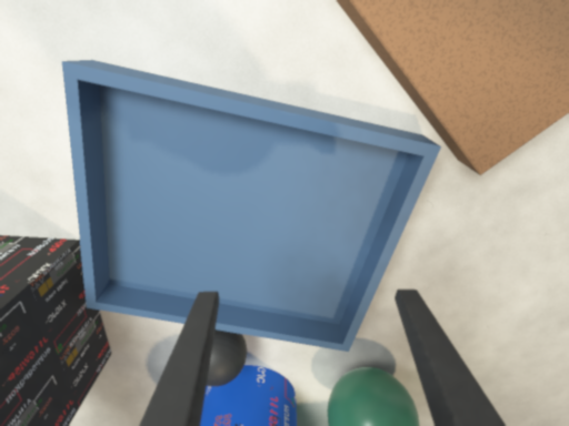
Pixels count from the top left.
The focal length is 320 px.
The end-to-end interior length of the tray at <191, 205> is 6.5 inches.
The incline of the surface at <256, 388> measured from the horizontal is 88 deg.
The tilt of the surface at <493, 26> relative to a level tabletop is 0 deg.
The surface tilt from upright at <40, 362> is 0 deg.
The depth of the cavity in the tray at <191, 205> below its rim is 0.7 inches.
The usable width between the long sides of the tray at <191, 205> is 5.4 inches.
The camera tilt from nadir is 27 deg.
